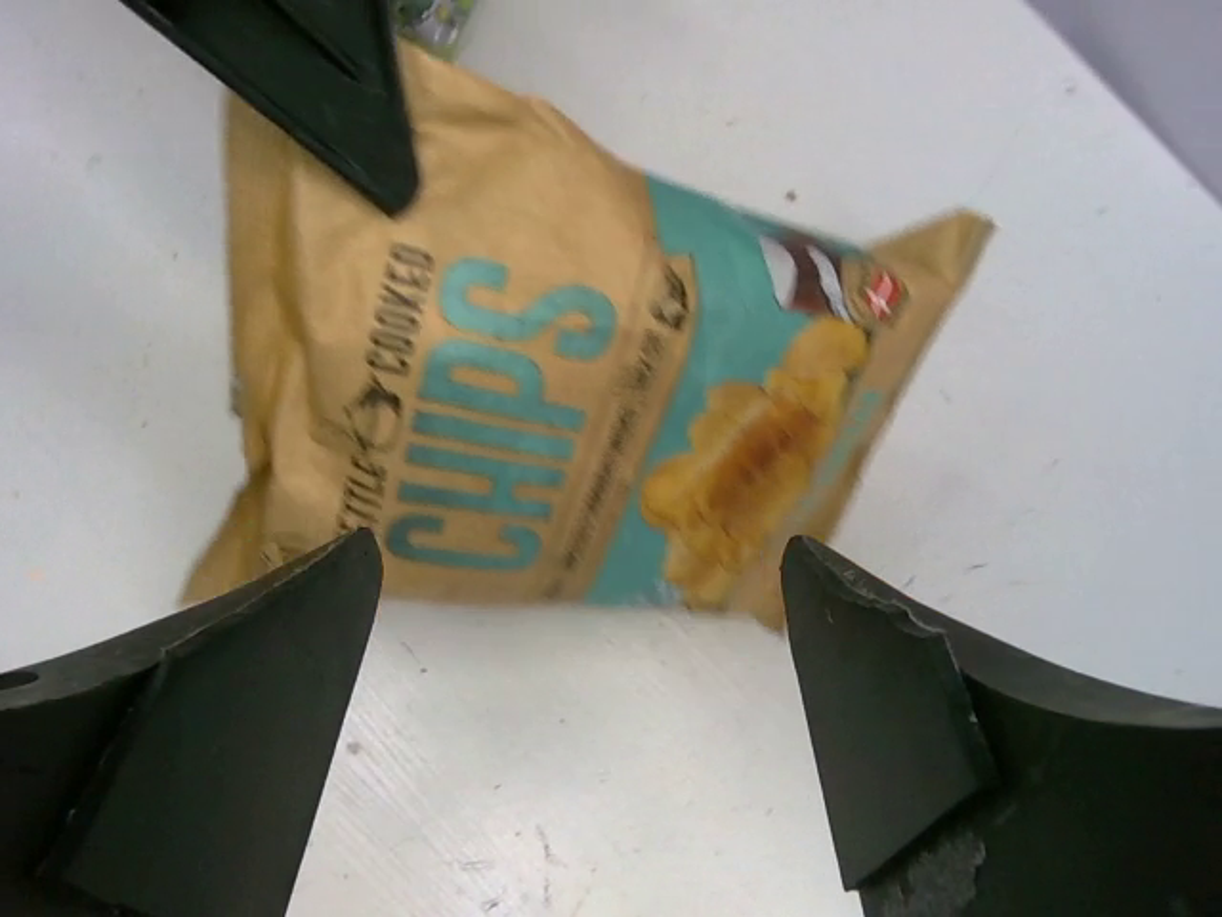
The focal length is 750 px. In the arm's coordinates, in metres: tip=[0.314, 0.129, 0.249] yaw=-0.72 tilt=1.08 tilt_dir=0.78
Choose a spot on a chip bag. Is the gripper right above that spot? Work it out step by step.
Chip bag: pixel (579, 381)
Spot straight below the gripper: (547, 579)
Error right in the image ≈ 0.006 m
Error up in the image ≈ 0.060 m
Image right, in the arm's axes = (cos(yaw), sin(yaw)) = (cos(-0.72), sin(-0.72)) = (0.752, -0.659)
Image up, in the arm's axes = (-sin(yaw), cos(yaw)) = (0.659, 0.752)
Move = error right · image right + error up · image up = 0.006 · (0.752, -0.659) + 0.060 · (0.659, 0.752) = (0.044, 0.041) m
Goal = tip + move = (0.314, 0.129) + (0.044, 0.041) = (0.358, 0.170) m
Length of the move = √(0.044² + 0.041²) = 0.060 m
Lined up (within 0.02 m)? 0.060 ≥ 0.02, so no
